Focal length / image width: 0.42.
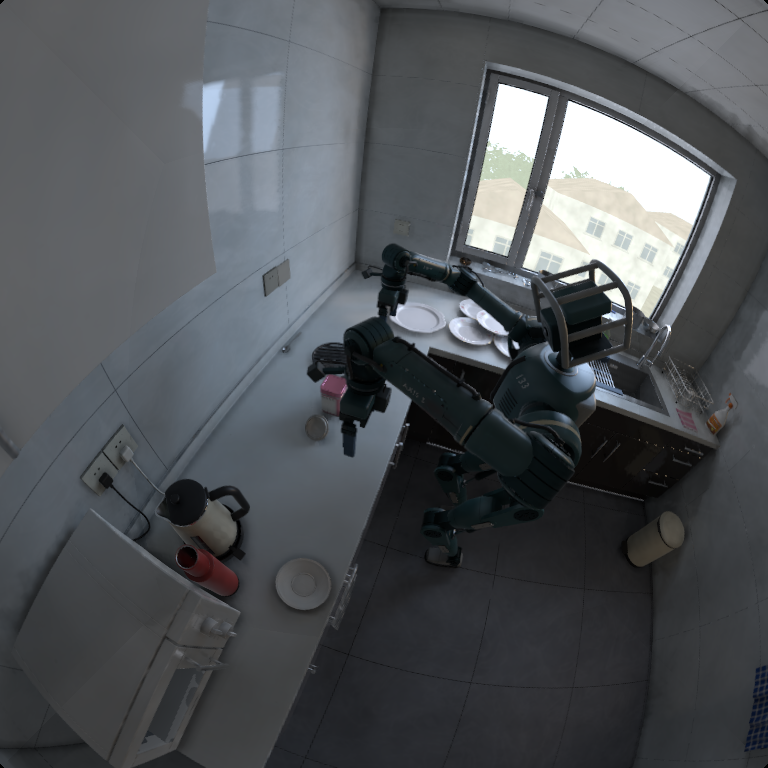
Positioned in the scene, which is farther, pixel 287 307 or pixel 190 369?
pixel 287 307

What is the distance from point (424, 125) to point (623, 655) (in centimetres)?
309.1

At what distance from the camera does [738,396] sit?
1098mm

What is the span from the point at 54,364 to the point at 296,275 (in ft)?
3.873

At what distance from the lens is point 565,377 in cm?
70.3

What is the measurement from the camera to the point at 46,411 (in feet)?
0.637

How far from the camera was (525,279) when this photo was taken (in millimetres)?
1733

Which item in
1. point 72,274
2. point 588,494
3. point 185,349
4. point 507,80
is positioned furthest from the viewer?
point 588,494

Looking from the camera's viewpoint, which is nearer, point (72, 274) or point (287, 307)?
point (72, 274)

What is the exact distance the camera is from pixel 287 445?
0.998 metres

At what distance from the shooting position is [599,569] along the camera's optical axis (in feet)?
4.748

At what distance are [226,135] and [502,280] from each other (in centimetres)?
155.5

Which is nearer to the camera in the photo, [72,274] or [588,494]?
[72,274]

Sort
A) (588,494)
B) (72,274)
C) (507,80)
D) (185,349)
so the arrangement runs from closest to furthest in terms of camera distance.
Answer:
(72,274) → (185,349) → (507,80) → (588,494)

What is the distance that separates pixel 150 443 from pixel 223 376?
355 millimetres

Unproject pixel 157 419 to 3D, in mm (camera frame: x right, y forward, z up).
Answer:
(-619, 738, -97)

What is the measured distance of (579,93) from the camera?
95.4cm

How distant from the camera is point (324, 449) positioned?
1.005 metres

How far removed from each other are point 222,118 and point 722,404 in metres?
2.727

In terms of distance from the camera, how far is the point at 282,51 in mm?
585

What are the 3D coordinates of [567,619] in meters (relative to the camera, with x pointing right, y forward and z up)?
(0.997, 1.243, -1.280)

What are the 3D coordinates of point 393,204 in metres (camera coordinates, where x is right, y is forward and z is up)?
(0.053, 1.615, 0.993)

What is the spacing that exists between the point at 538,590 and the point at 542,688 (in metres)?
0.572
